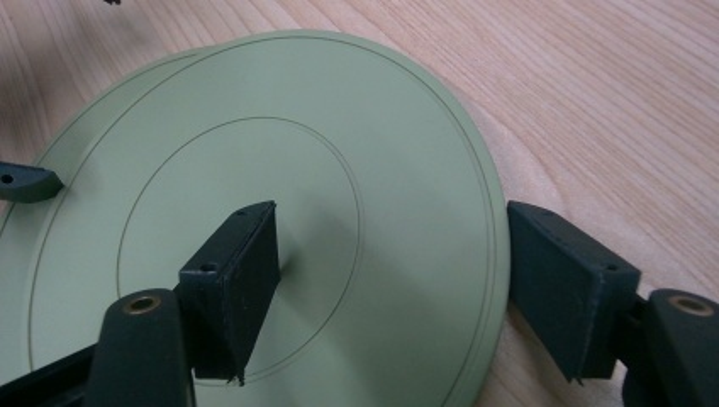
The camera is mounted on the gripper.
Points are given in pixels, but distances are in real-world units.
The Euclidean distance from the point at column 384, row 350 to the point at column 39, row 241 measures 11.9 centimeters.
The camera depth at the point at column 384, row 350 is 8.4 centimeters.
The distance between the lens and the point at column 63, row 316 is 10.6 centimeters.
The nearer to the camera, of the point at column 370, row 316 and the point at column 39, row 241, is the point at column 370, row 316.
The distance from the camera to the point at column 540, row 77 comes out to 12.4 centimeters.
